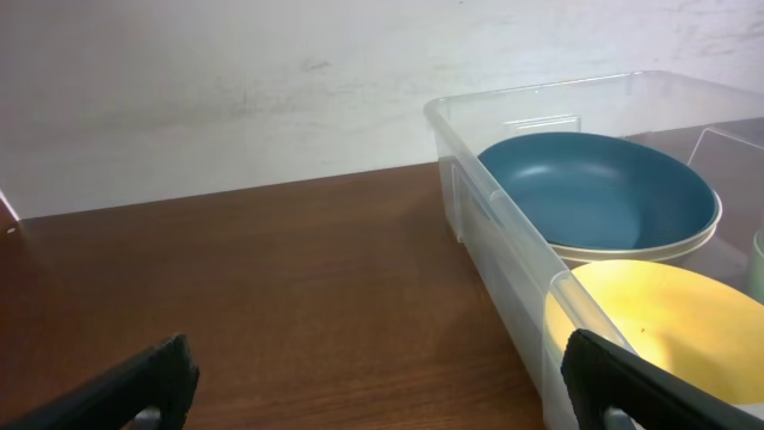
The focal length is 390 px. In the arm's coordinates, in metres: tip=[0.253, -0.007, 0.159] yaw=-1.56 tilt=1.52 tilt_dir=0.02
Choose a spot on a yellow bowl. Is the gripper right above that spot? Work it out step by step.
Yellow bowl: pixel (688, 321)
Where the gripper would land: below the image
Offset right in the image ≈ 0.185 m
Offset up in the image ≈ 0.118 m
Image right, in the arm's axes = (cos(yaw), sin(yaw)) = (cos(-1.56), sin(-1.56)) = (0.011, -1.000)
Image up, in the arm's axes = (-sin(yaw), cos(yaw)) = (1.000, 0.011)
Move = offset right * image right + offset up * image up = 0.185 * (0.011, -1.000) + 0.118 * (1.000, 0.011) = (0.120, -0.184) m
Target = tip + move = (0.253, -0.007) + (0.120, -0.184) = (0.373, -0.191) m
Distance to move = sqrt(0.120^2 + (-0.184)^2) = 0.220 m
Lined up (within 0.02 m)? 0.220 >= 0.02, so no
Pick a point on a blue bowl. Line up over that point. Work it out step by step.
Blue bowl: pixel (605, 195)
Where the gripper would land: below the image
Offset right in the image ≈ 0.222 m
Offset up in the image ≈ 0.301 m
Image right, in the arm's axes = (cos(yaw), sin(yaw)) = (cos(-1.56), sin(-1.56)) = (0.011, -1.000)
Image up, in the arm's axes = (-sin(yaw), cos(yaw)) = (1.000, 0.011)
Move = offset right * image right + offset up * image up = 0.222 * (0.011, -1.000) + 0.301 * (1.000, 0.011) = (0.303, -0.219) m
Target = tip + move = (0.253, -0.007) + (0.303, -0.219) = (0.556, -0.226) m
Distance to move = sqrt(0.303^2 + (-0.219)^2) = 0.374 m
Already lined up (within 0.02 m)? 0.374 >= 0.02, so no
